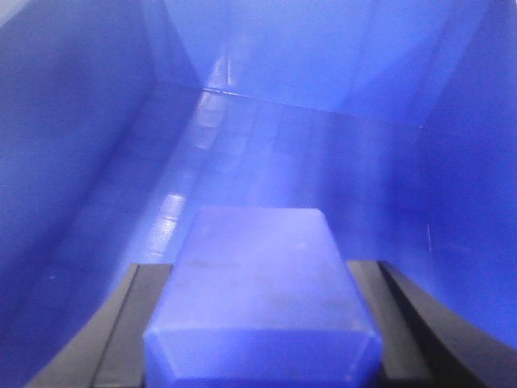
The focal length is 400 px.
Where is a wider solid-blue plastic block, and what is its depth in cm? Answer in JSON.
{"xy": [261, 307], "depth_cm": 7.5}
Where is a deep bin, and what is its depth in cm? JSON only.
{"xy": [367, 112], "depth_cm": 45.5}
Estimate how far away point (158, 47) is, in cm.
44.0
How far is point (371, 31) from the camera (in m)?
0.390
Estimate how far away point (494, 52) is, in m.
0.318
